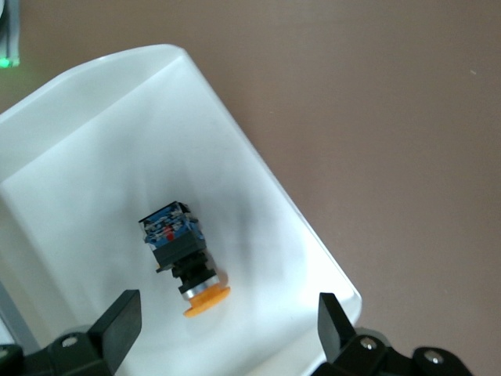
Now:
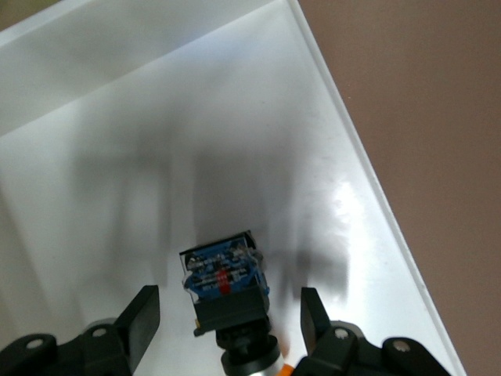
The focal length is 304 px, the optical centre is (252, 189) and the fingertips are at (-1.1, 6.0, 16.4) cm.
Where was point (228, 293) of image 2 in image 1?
[172, 239]
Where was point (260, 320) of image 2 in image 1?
[195, 252]
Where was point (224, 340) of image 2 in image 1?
[175, 270]
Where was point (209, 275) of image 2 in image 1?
[159, 230]
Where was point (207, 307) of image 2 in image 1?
[160, 251]
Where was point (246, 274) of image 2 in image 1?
[181, 225]
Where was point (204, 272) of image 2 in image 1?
[156, 229]
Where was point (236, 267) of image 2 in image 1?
[174, 222]
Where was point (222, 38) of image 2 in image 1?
[147, 88]
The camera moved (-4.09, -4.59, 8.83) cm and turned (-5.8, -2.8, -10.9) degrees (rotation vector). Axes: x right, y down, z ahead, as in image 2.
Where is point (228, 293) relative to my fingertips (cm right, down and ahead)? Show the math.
Same point in image 1: (172, 239)
Lens distortion: small
Corrected for the turn = (172, 239) rotated by (5.8, 2.8, 10.9) degrees = (183, 193)
Shift in y = 193 - 293 = -100 px
Pixels from centre = 193 - 189 = 4 px
Depth = (focal length * move down - pixels from centre * move ahead) / shift = (304 * (-4.59) - 4 * 8.83) / (-100) = (-1395.36 - 35.32) / (-100) = -1430.68 / (-100) = 14.3 cm
Right of the camera = (x - centre x) * depth / focal length = (228 - 252) * 14.3 / 304 = -1.1 cm
Down from the camera = (y - centre y) * depth / focal length = (293 - 189) * 14.3 / 304 = 4.9 cm
Offset = (right, down, depth) - fingertips = (-1.1, 4.9, 14.3) - (-1.1, 6.0, 16.4) = (0.0, -1.1, -2.1) cm
Would closing now pinch that exact spot? maybe
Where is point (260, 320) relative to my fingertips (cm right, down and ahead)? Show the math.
Same point in image 1: (195, 252)
Lens distortion: small
Corrected for the turn = (195, 252) rotated by (5.8, 2.8, 10.9) degrees = (203, 210)
Shift in y = 210 - 320 = -110 px
Pixels from centre = 210 - 189 = 21 px
Depth = (focal length * move down - pixels from centre * move ahead) / shift = (304 * (-4.59) - 21 * 8.83) / (-110) = (-1395.36 - 185.43) / (-110) = -1580.79 / (-110) = 14.4 cm
Right of the camera = (x - centre x) * depth / focal length = (260 - 252) * 14.4 / 304 = 0.4 cm
Down from the camera = (y - centre y) * depth / focal length = (320 - 189) * 14.4 / 304 = 6.2 cm
Offset = (right, down, depth) - fingertips = (0.4, 6.2, 14.4) - (-1.1, 6.0, 16.4) = (1.5, 0.2, -2.0) cm
Would closing now pinch that exact spot? yes
